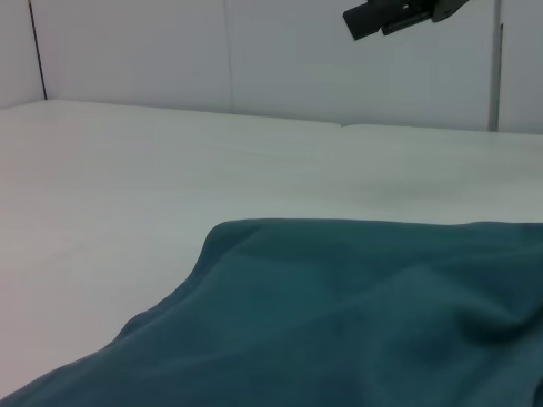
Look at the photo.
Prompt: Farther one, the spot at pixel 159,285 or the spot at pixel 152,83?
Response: The spot at pixel 152,83.

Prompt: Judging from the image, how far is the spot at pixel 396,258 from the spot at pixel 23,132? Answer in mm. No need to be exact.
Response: 667 millimeters.

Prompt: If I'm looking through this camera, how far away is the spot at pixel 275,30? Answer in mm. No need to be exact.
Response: 928 millimeters.

